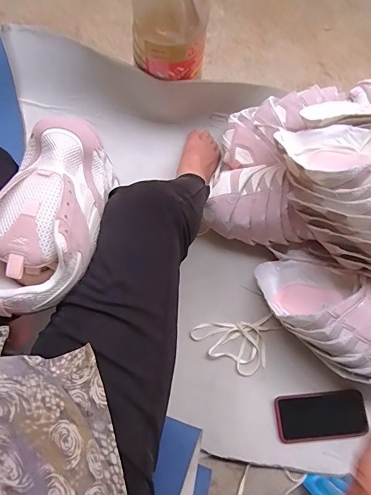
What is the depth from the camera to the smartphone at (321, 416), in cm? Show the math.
Edges: (276, 421), (366, 412)
Actual span parallel to the image plane ~ 16.7 cm
Span in the image = sqrt((366 - 276)**2 + (421 - 412)**2) = 90 px
Focal length ~ 370 px
Depth = focal length * actual span / span in the image = 370 * 16.7 / 90 = 68.7 cm
